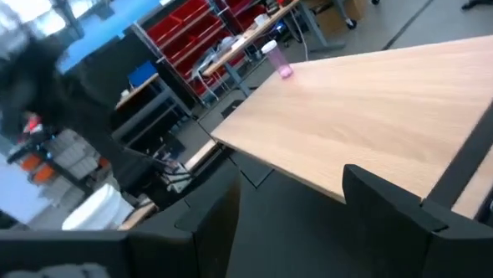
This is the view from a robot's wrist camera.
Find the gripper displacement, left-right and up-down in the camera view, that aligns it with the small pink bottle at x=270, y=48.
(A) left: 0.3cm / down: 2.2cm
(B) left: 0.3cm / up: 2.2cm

(B)

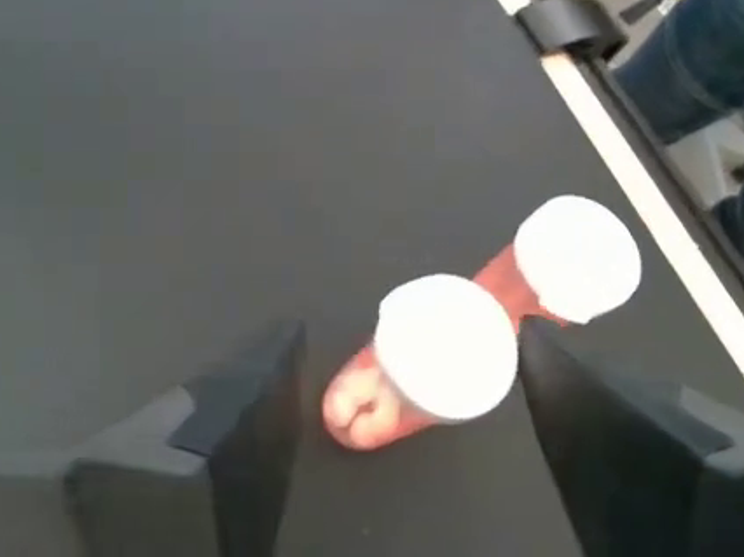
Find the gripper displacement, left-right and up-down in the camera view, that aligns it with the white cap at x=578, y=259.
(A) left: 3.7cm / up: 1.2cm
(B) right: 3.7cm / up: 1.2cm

(B)

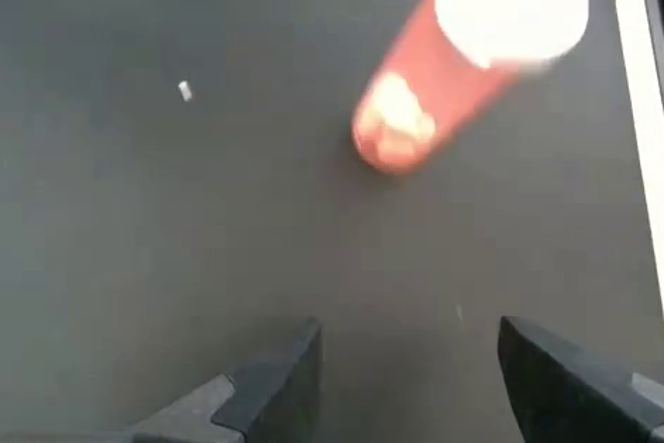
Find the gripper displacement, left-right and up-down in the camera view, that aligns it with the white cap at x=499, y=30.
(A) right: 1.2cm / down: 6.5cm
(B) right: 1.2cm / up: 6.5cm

(B)

